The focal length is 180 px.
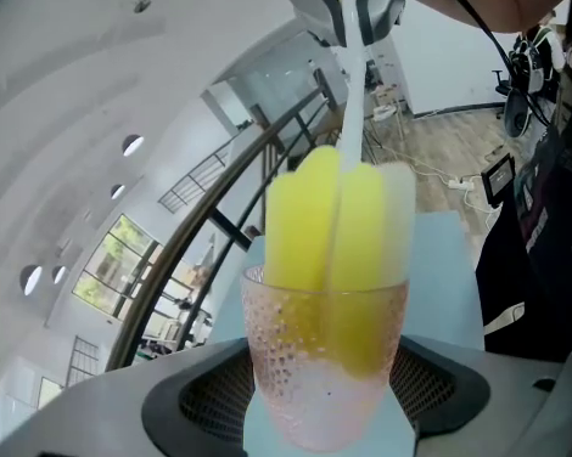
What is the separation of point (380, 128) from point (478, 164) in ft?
6.541

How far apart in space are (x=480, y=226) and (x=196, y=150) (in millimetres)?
5758

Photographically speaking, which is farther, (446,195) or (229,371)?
(446,195)

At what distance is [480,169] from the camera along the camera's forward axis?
46.04 inches

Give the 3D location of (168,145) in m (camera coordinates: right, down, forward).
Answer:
(-3.317, -2.336, 4.710)

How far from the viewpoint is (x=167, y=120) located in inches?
161.16

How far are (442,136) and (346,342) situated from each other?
2.963 metres

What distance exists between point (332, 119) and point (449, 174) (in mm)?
1335

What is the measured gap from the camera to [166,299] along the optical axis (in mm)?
6756

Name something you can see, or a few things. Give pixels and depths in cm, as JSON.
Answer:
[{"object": "cup", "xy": [325, 360], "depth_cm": 5.6}]

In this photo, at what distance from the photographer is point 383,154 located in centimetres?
218.6

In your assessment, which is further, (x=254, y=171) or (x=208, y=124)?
(x=208, y=124)

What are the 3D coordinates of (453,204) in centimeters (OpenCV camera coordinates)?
(137.3, -23.6, 115.4)

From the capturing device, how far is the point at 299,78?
414.6 cm

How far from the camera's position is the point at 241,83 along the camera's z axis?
179.94 inches

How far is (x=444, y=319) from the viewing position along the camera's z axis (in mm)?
262

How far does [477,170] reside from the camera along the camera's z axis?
118.2 centimetres

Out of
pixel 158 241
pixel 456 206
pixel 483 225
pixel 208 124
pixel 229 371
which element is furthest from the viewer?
pixel 158 241
